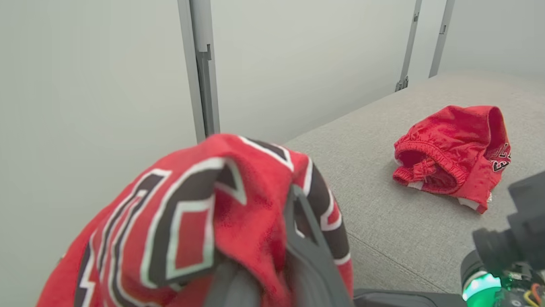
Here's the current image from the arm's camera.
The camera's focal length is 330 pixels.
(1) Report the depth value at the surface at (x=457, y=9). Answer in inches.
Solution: 49.8
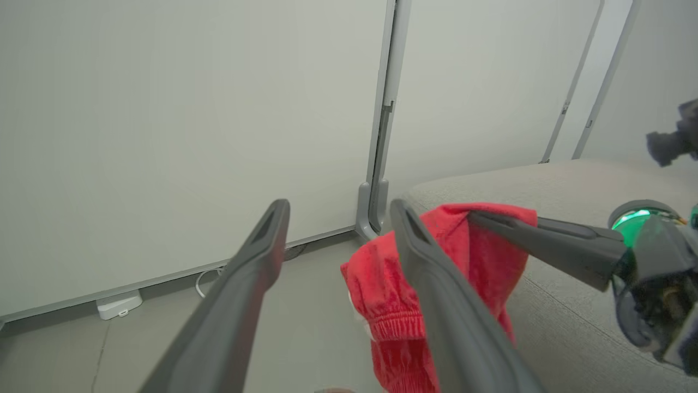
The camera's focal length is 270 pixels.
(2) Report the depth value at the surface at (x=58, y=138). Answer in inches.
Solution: 18.1
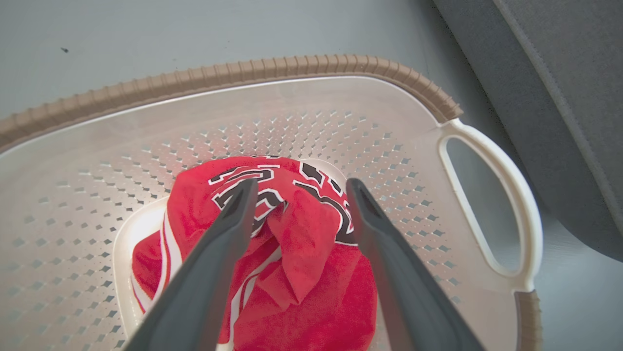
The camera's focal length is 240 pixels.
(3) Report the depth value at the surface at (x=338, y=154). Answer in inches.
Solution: 9.3
